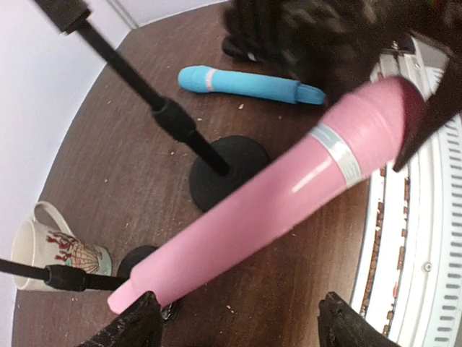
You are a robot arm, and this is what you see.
lateral correction for the pink microphone:
Right
the mug side relative to gripper (left/right):
Left
the pink microphone axial distance ahead of gripper:
0.042 m
gripper-frame up/down to the pink microphone:
Up: 0.062 m
jaw tips to the mug forward along the gripper's pointing direction:
0.099 m
